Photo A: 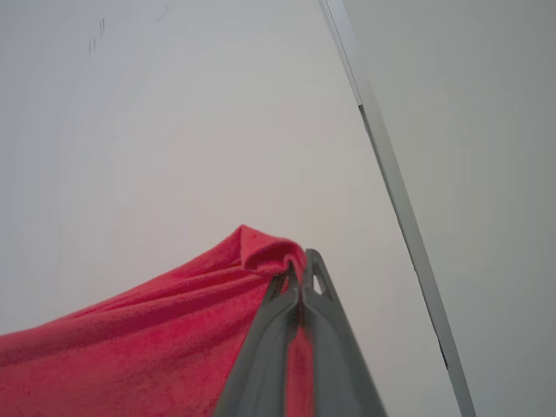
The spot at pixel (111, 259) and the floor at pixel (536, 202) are 538 millimetres apart.
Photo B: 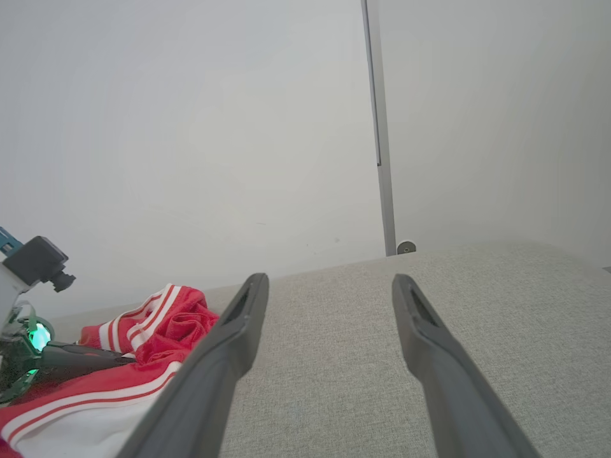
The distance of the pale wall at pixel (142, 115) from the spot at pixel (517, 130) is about 695 millimetres.
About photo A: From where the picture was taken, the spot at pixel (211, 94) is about 401 millimetres away.
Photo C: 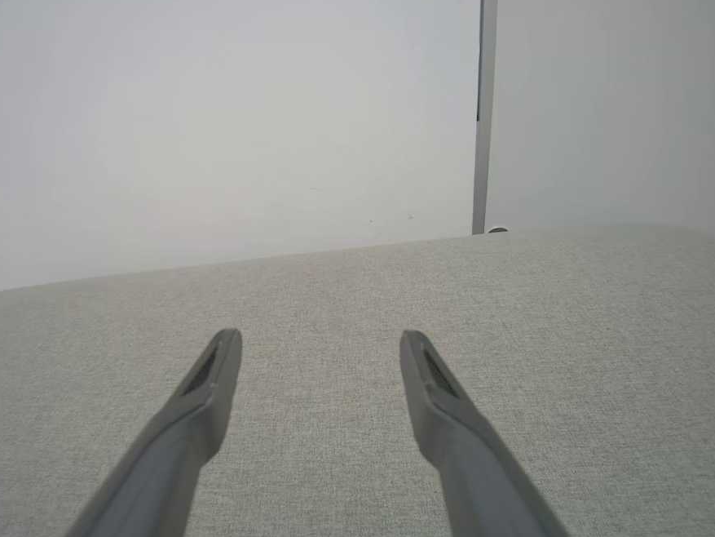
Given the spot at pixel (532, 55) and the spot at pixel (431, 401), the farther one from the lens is the spot at pixel (532, 55).
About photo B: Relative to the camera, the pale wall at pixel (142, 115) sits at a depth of 561 millimetres.
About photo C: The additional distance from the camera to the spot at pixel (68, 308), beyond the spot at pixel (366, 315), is 66 millimetres.
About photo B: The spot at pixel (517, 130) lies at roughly 577 millimetres from the camera.
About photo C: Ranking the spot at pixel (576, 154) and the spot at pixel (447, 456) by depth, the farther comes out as the spot at pixel (576, 154).
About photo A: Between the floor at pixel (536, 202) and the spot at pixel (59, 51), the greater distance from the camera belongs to the spot at pixel (59, 51).
